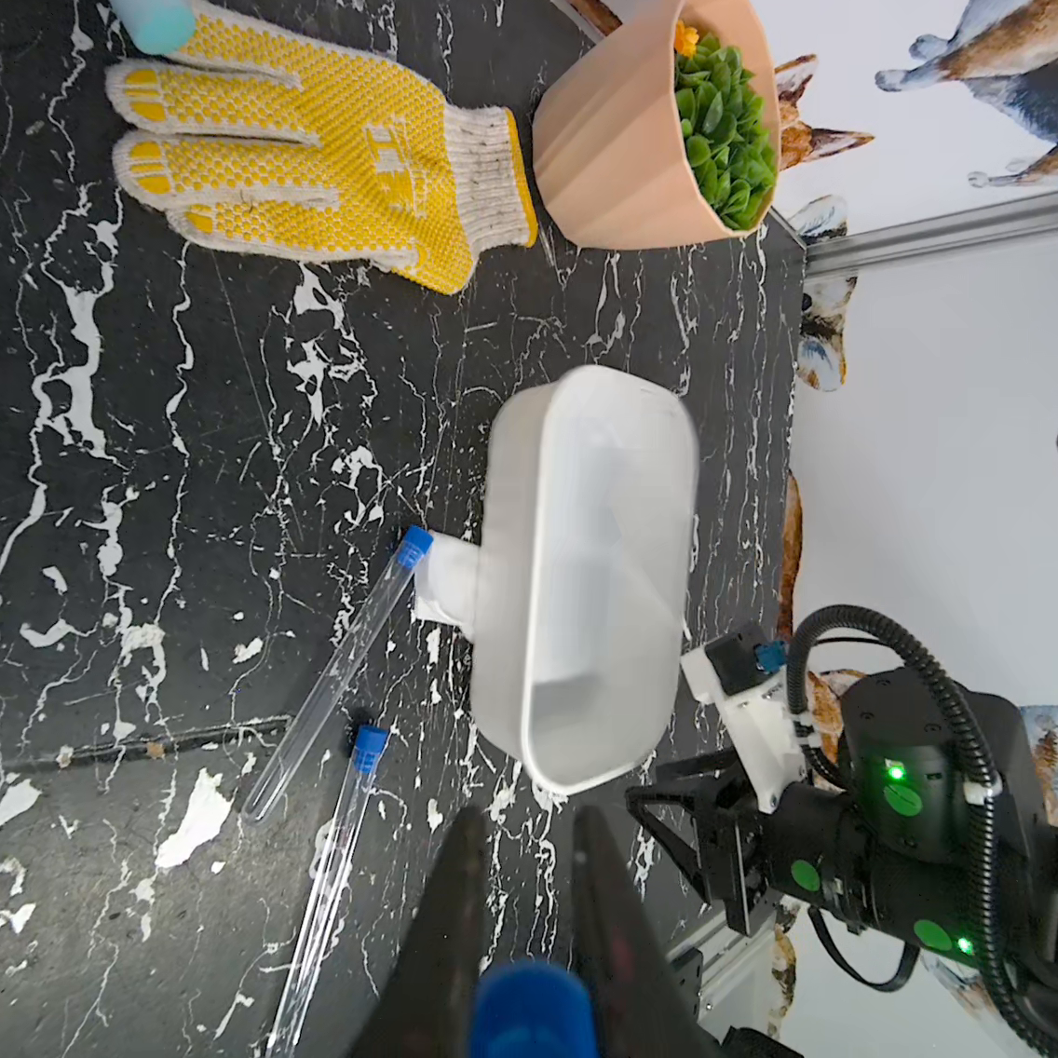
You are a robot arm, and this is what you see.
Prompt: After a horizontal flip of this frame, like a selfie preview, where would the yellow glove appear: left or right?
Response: Right

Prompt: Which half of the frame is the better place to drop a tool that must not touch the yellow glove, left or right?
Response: Right

